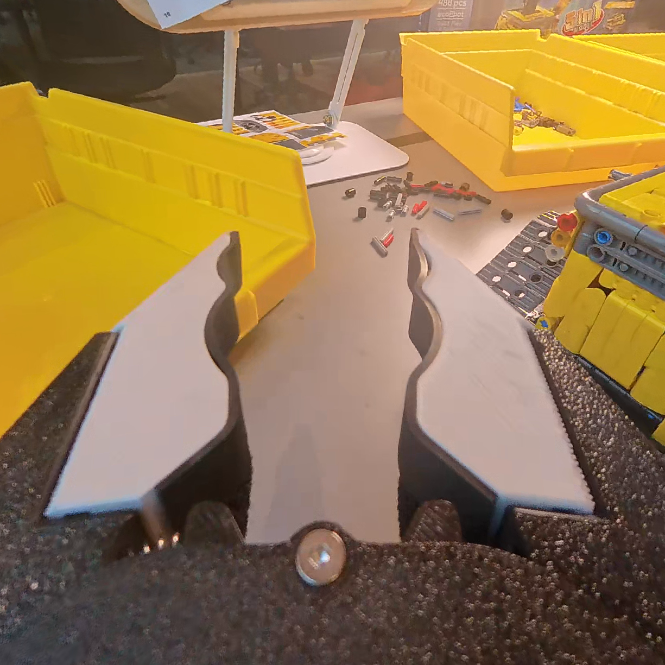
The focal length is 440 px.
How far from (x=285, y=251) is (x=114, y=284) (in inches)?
5.49

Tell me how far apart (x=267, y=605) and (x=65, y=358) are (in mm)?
260

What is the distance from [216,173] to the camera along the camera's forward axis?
0.281 meters

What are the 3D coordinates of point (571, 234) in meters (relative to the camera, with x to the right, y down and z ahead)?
(0.105, -0.045, 0.188)

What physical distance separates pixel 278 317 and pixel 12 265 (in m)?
0.211

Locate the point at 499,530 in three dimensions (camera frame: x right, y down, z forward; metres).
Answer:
(0.025, 0.028, 0.069)

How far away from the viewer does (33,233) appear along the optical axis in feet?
1.170

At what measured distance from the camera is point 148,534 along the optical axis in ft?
0.215

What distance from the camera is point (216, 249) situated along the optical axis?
0.118m

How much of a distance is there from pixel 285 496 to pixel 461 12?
0.679 metres

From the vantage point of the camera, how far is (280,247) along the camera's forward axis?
0.265m

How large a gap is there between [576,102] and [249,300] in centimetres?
54.1

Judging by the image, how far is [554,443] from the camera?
0.073 m

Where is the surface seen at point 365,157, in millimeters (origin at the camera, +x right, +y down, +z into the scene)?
(37, -205, 481)

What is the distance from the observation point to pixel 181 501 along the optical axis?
0.068 metres

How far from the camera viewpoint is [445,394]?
0.264 ft

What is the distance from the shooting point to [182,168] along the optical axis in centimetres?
29.7
